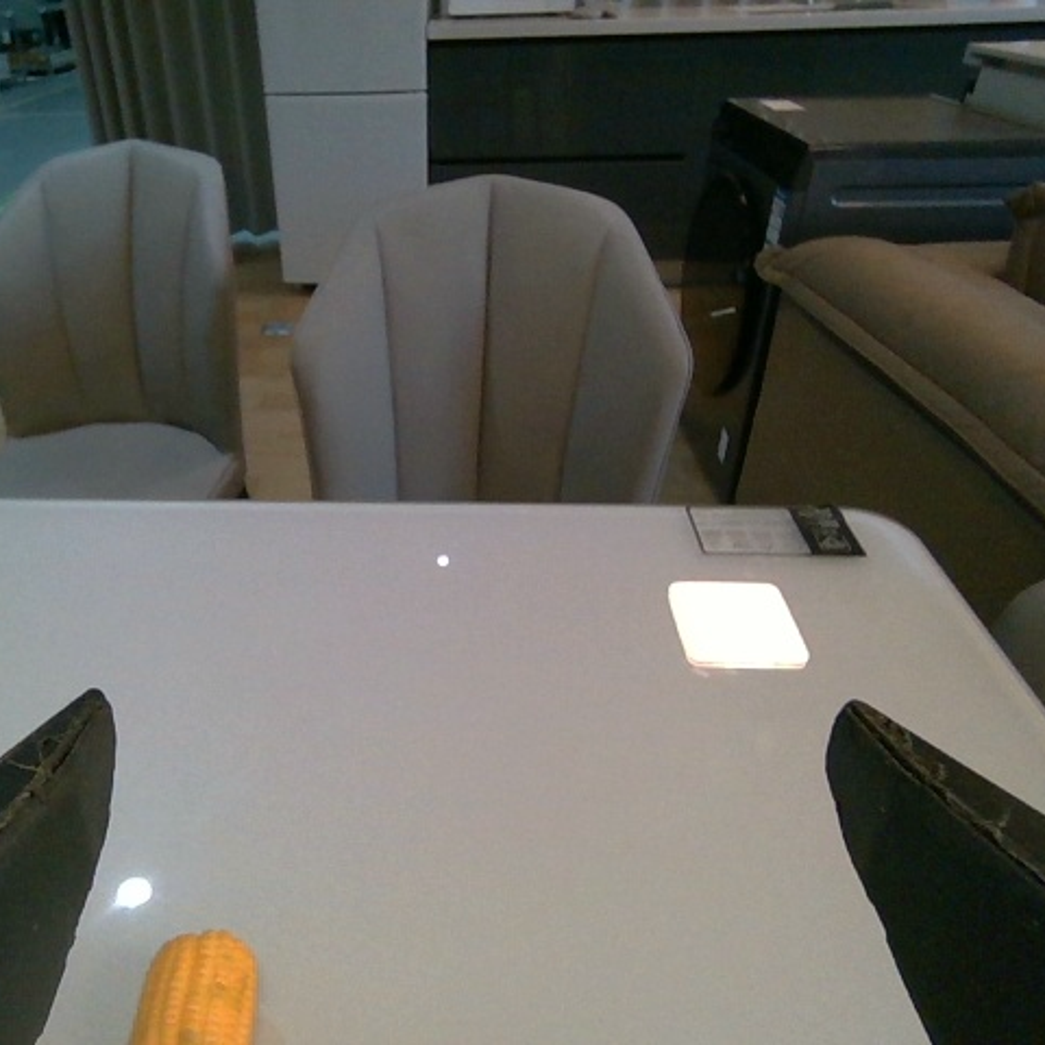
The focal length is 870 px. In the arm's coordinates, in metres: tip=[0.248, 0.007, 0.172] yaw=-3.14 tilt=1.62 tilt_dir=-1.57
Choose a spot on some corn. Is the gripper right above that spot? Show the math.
Corn: at (203, 978)
Where the gripper would land: below the image
Offset right in the image ≈ -0.099 m
Offset up in the image ≈ 0.158 m
Image right, in the arm's axes = (cos(yaw), sin(yaw)) = (cos(-3.14), sin(-3.14)) = (-1.000, -0.002)
Image up, in the arm's axes = (-sin(yaw), cos(yaw)) = (0.002, -1.000)
Move = offset right × image right + offset up × image up = -0.099 × (-1.000, -0.002) + 0.158 × (0.002, -1.000) = (0.099, -0.158) m
Target = tip + move = (0.248, 0.007) + (0.099, -0.158) = (0.347, -0.151) m
Distance to move = √(0.099² + (-0.158)²) = 0.186 m
Lined up (within 0.02 m)? 0.186 ≥ 0.02, so no
